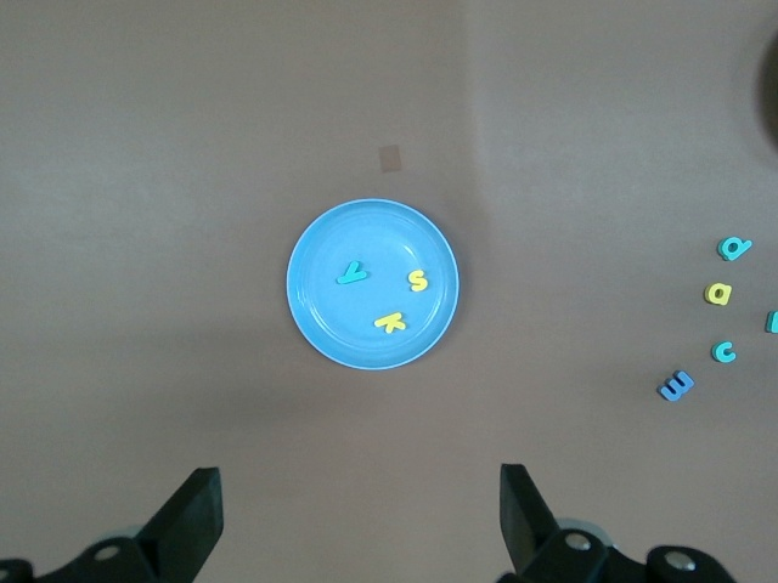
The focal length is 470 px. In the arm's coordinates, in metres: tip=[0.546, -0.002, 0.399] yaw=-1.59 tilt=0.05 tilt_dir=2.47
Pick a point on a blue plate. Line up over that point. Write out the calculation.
Blue plate: pixel (330, 329)
Where the gripper would land: (395, 305)
Offset right in the image ≈ -0.079 m
Offset up in the image ≈ -0.029 m
Image right, in the arm's axes = (cos(yaw), sin(yaw)) = (cos(-1.59), sin(-1.59)) = (-0.019, -1.000)
Image up, in the arm's axes = (-sin(yaw), cos(yaw)) = (1.000, -0.019)
Move = offset right · image right + offset up · image up = -0.079 · (-0.019, -1.000) + (-0.029) · (1.000, -0.019) = (-0.027, 0.080) m
Target = tip + move = (0.546, -0.002) + (-0.027, 0.080) = (0.519, 0.078) m
Length of the move = √((-0.027)² + 0.080²) = 0.084 m
Lined up to begin with (within 0.02 m)? 0.084 ≥ 0.02, so no
